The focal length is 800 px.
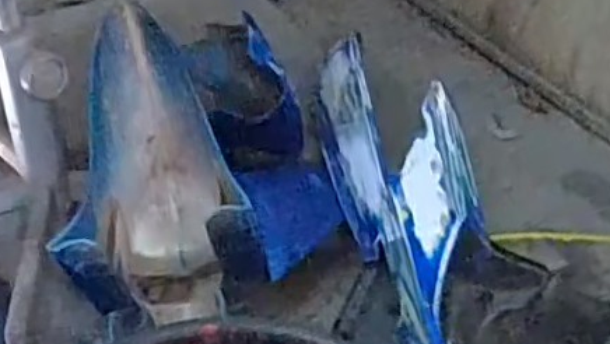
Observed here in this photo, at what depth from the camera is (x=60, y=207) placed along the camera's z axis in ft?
3.128

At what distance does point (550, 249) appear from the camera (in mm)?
1080

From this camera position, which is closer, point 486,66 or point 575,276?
point 575,276

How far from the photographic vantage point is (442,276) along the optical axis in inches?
32.43

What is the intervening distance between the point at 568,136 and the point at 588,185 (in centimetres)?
11.9

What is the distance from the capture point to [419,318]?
0.804 m

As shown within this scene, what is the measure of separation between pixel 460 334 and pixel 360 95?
1.222 ft

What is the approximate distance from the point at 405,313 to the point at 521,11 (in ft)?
2.421

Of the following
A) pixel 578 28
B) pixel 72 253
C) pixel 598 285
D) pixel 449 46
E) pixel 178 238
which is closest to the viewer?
pixel 72 253

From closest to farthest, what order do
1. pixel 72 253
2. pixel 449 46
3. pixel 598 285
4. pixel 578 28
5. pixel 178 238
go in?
pixel 72 253 < pixel 178 238 < pixel 598 285 < pixel 578 28 < pixel 449 46

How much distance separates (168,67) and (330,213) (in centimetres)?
26.9

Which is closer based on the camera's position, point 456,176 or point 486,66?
point 456,176

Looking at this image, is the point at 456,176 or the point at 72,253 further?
the point at 456,176

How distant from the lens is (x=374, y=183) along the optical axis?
953 millimetres

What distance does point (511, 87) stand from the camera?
1366mm

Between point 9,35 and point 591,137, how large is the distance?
86.9cm

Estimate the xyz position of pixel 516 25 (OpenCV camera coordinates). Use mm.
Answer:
(356, -246, 1388)

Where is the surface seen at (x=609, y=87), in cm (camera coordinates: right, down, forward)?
(46.3, -12.8, 126.3)

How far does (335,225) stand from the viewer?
3.319ft

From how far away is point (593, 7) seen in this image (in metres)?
1.265

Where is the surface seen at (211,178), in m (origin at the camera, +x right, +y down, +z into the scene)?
(-0.113, 0.008, 0.966)

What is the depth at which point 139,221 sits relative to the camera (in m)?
0.937

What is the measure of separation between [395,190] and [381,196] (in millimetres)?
17
